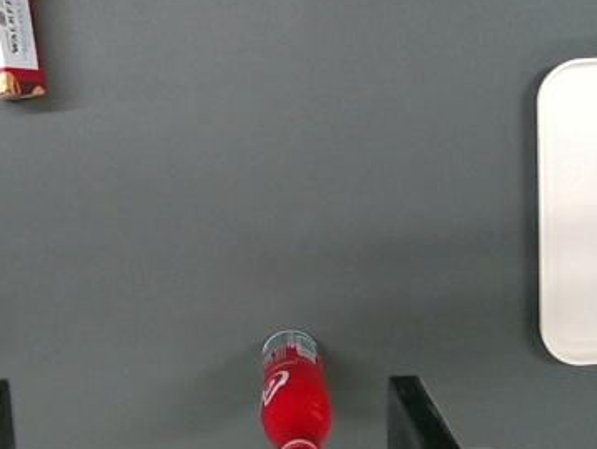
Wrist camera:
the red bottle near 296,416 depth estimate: 46.1 cm
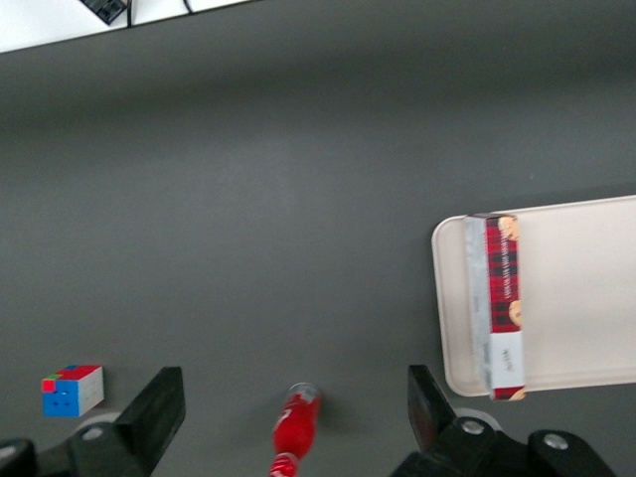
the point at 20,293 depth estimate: 61.8 cm
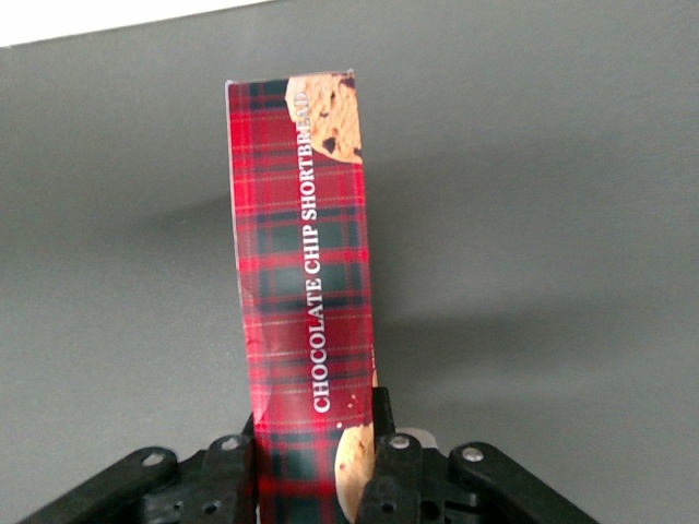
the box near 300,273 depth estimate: 11.1 cm
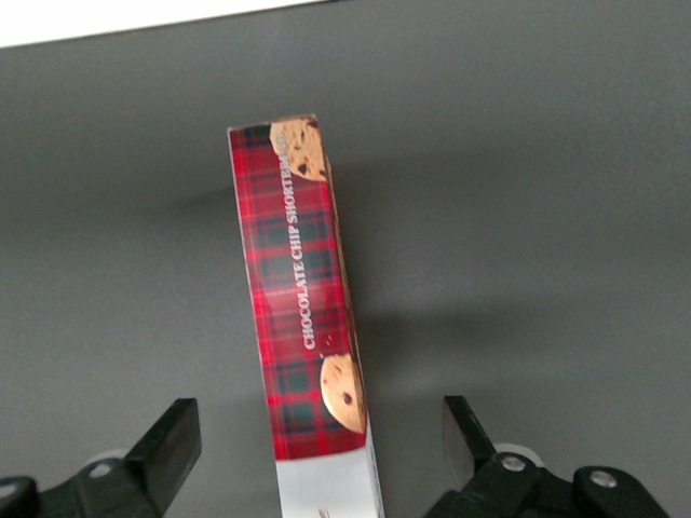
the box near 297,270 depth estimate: 16.4 cm
